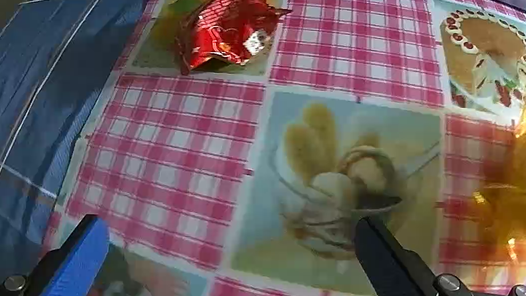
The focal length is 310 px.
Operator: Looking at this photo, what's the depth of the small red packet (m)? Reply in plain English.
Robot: Roughly 0.197 m from the viewpoint.
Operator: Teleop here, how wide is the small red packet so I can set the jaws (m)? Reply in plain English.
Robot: I'd put it at 0.049 m.
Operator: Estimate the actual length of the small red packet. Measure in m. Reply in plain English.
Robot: Looks like 0.070 m.
